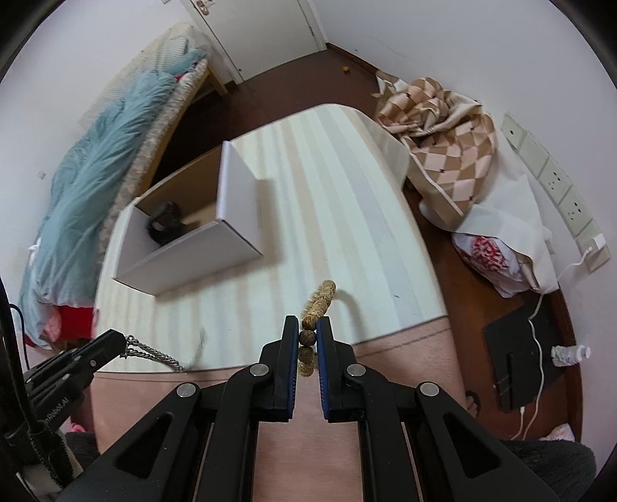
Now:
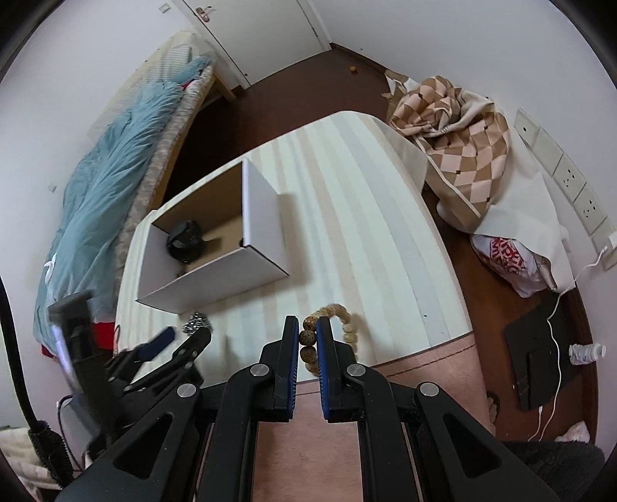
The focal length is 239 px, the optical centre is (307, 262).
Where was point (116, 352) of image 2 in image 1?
[93, 337]
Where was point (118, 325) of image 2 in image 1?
[97, 309]
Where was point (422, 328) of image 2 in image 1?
[393, 309]
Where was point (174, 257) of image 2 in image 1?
[154, 239]
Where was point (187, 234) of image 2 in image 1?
[168, 216]
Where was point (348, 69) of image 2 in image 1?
[341, 69]
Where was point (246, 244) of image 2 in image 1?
[220, 219]
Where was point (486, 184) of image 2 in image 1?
[469, 182]
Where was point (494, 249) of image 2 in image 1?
[475, 247]
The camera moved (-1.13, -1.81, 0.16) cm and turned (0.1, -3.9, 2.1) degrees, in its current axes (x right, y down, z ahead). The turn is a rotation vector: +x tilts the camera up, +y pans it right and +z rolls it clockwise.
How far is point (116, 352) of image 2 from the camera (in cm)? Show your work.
Match in image 1: (93, 337)
Lens distortion: too large to triangulate
Estimated depth ≈ 33.3 cm
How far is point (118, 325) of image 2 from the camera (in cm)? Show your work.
Match in image 1: (97, 309)
Lens distortion: too large to triangulate
Estimated depth ≈ 36.0 cm
